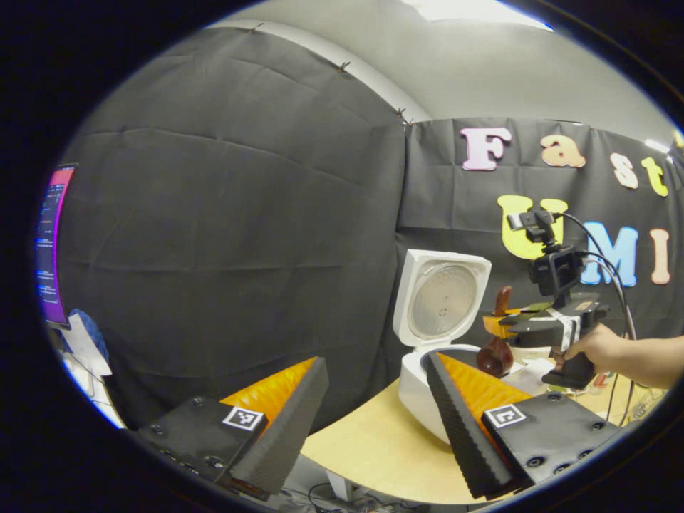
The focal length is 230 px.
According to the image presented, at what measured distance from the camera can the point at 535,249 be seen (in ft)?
2.329

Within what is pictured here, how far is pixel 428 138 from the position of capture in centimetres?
114.8

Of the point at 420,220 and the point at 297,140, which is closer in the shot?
the point at 297,140

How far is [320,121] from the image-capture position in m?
0.767

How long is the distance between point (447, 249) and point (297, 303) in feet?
2.370

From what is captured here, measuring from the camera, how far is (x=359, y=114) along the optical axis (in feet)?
3.043

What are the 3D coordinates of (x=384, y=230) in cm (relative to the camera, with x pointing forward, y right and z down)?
(110.1, 20.7, -14.7)

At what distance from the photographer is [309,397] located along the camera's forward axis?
0.106 metres

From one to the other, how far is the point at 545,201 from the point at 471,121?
2.397 feet

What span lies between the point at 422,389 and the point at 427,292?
0.242m

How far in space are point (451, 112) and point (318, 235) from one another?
10.060 feet

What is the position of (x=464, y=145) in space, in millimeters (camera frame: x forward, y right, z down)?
(992, 651, -715)

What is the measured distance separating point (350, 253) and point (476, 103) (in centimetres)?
286.7

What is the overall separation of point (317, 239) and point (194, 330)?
54.6 centimetres

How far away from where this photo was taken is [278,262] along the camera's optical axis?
2.361 ft

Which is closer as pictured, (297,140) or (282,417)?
(282,417)

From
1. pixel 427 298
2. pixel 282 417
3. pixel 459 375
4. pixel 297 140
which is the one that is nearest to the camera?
pixel 282 417

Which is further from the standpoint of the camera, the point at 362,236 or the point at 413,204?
the point at 413,204

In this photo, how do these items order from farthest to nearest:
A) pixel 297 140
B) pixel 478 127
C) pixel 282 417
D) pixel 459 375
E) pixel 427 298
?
pixel 478 127 → pixel 297 140 → pixel 427 298 → pixel 459 375 → pixel 282 417

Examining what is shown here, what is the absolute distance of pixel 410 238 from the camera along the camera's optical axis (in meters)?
1.122

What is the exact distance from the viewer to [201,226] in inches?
20.67

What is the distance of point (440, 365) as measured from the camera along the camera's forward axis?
0.117 meters

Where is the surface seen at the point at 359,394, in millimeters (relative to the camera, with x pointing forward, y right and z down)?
(993, 61, 822)
